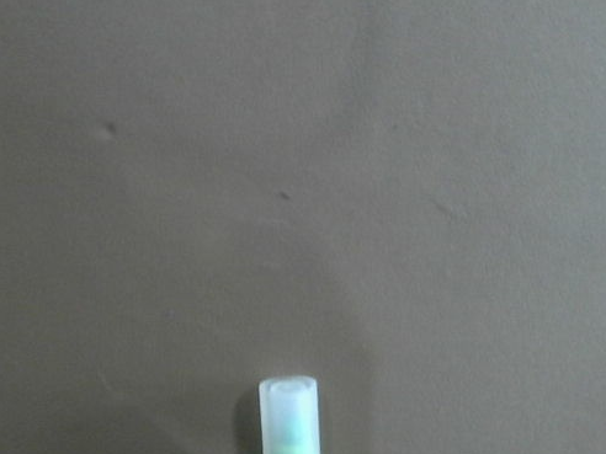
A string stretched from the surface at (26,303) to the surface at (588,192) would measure 6in.
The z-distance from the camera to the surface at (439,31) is 6in.
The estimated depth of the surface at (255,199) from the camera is 6in.
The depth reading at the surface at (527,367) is 7in.
